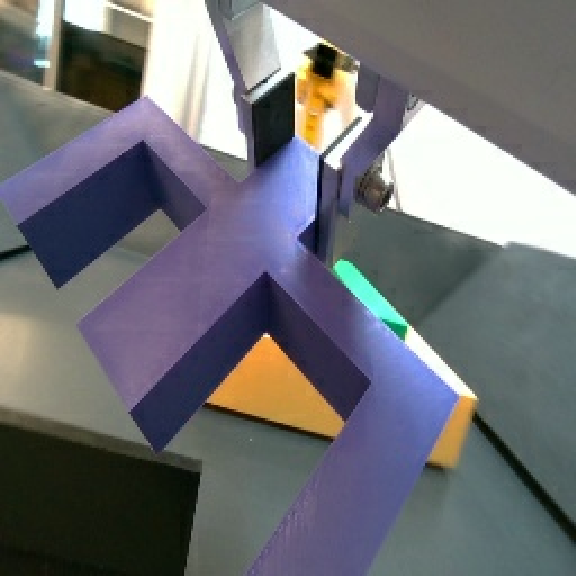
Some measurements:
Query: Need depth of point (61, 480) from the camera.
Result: Estimated at 13.6 cm.
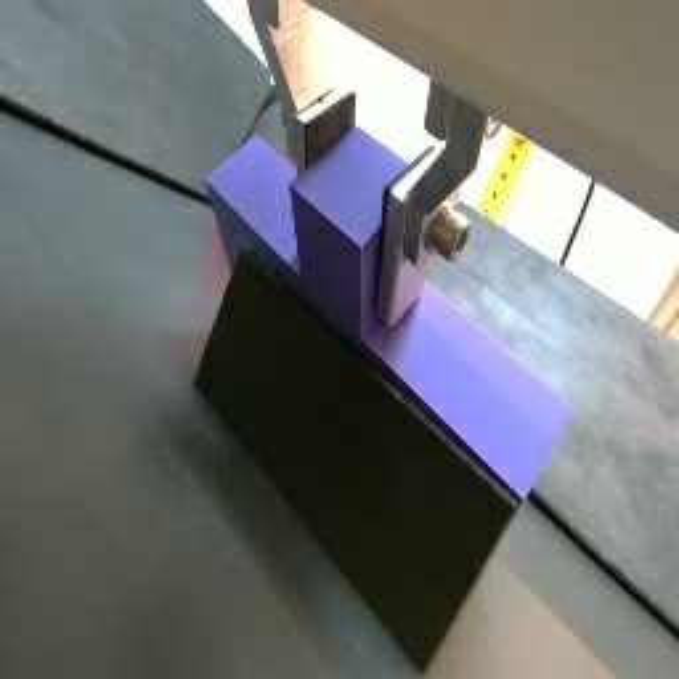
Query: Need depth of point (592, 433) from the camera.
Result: Estimated at 33.6 cm.
